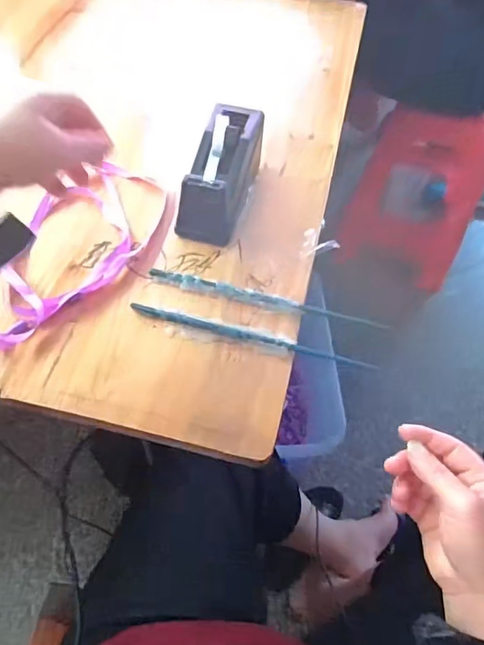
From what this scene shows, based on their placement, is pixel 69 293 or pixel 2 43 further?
pixel 2 43

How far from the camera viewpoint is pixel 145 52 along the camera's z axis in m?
0.80

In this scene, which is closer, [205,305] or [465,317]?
[205,305]

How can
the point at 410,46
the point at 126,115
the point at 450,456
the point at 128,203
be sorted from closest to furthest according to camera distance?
the point at 450,456 → the point at 128,203 → the point at 126,115 → the point at 410,46

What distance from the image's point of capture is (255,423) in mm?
395

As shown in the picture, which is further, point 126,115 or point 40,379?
point 126,115

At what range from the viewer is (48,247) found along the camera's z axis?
0.50 m

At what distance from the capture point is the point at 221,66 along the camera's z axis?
775 mm

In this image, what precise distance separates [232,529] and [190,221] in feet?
1.25

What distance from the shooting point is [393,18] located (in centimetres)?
113.5

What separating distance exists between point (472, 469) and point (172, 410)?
0.25 m

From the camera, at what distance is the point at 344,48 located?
30.84 inches

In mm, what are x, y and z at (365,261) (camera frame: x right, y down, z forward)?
(341, -159, 1399)

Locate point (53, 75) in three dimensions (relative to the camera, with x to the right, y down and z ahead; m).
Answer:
(-0.290, -0.367, 0.762)

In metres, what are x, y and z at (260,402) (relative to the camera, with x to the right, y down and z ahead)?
(0.015, 0.072, 0.409)

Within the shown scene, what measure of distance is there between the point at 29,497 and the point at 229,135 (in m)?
0.88

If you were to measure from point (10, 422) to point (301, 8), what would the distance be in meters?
1.01

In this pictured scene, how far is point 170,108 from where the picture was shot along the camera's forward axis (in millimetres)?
706

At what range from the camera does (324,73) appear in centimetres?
73.7

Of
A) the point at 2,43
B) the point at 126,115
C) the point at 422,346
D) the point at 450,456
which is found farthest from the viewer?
the point at 422,346

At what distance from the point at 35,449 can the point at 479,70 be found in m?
1.32

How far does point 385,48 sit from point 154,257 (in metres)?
0.96

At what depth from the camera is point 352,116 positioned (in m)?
1.27
